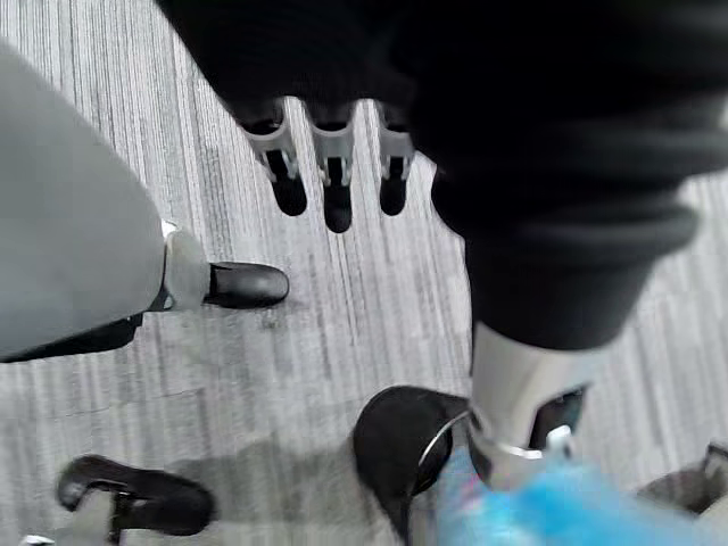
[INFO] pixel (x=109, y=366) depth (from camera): 48.3 centimetres
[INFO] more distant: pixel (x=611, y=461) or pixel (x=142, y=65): pixel (x=611, y=461)
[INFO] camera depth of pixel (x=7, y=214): 10.1 centimetres
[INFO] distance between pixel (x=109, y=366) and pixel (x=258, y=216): 30.1 centimetres
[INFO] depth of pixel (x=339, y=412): 57.5 centimetres
